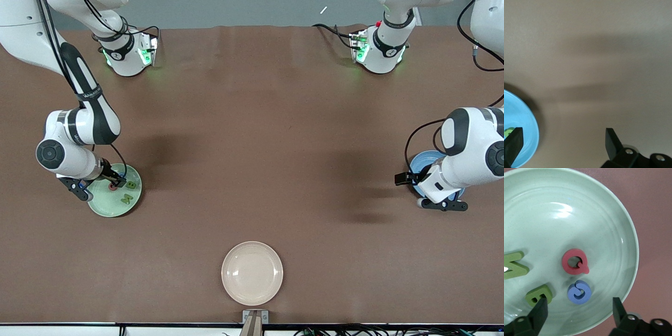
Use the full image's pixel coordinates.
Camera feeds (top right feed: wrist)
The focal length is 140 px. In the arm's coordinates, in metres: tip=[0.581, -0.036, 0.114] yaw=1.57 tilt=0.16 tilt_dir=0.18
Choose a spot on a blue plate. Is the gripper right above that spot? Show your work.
Blue plate: pixel (526, 137)
Where the gripper would land: (566, 99)
Offset right in the image ≈ -0.087 m
Offset up in the image ≈ -0.084 m
Image right, in the arm's axes = (cos(yaw), sin(yaw)) = (cos(1.57), sin(1.57)) = (0.001, 1.000)
Image up, in the arm's axes = (-sin(yaw), cos(yaw)) = (-1.000, 0.001)
Move = offset right × image right + offset up × image up = -0.087 × (0.001, 1.000) + (-0.084) × (-1.000, 0.001) = (0.084, -0.087) m
Target = tip + move = (0.581, -0.036) + (0.084, -0.087) = (0.665, -0.123) m
Length of the move = √(0.084² + (-0.087)²) = 0.121 m
Lined up (within 0.02 m)? 0.121 ≥ 0.02, so no
